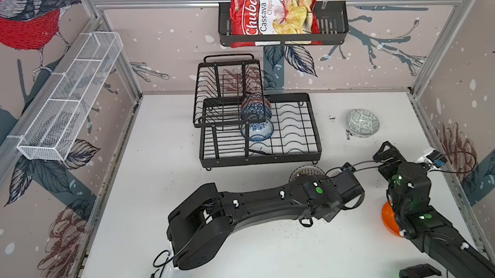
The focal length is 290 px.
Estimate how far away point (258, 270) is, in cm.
81.9
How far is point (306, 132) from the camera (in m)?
1.077
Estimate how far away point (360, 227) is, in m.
0.870
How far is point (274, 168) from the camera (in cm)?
98.4
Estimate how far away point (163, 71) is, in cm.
122.0
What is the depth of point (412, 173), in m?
0.631
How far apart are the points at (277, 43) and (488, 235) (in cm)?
87.5
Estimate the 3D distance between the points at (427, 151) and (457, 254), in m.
0.270
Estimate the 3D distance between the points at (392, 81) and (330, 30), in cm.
46.8
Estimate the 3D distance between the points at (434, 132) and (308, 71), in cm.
55.8
